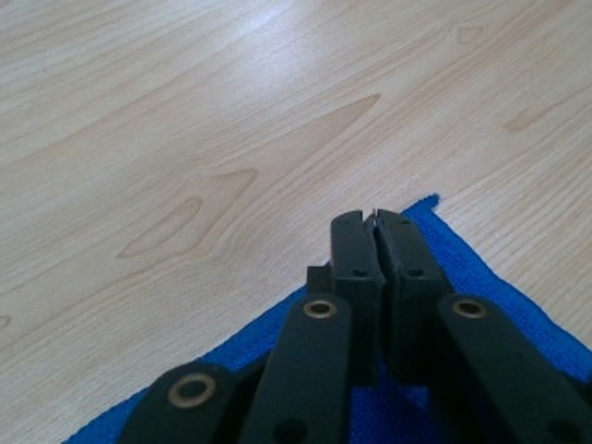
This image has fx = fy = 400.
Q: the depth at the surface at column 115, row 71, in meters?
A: 0.197 m, roughly.
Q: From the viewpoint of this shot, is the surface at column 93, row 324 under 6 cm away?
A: No
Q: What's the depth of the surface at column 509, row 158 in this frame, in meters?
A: Looks like 0.173 m.
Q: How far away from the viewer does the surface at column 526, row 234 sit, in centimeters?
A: I'd say 15.5 cm.
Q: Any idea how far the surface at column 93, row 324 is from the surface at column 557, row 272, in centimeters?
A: 17.0 cm
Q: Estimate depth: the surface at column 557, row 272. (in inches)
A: Estimated at 5.8 in.
